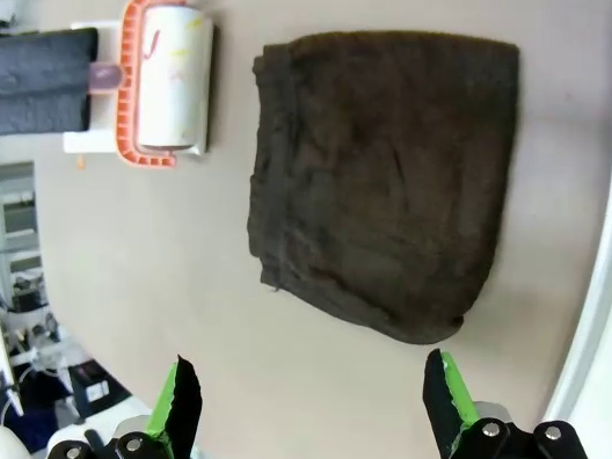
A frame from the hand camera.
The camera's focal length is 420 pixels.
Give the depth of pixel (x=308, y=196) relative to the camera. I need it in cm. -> Approximately 26.3 centimetres.
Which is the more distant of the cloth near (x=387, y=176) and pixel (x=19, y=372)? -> Pixel (x=19, y=372).
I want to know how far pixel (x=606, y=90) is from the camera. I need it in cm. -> Approximately 15.8 centimetres.
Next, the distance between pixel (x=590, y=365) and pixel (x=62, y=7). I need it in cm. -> Approximately 71.3 centimetres.
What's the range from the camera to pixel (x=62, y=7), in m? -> Approximately 0.490 metres.
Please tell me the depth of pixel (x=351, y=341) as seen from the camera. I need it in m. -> Approximately 0.272 metres.
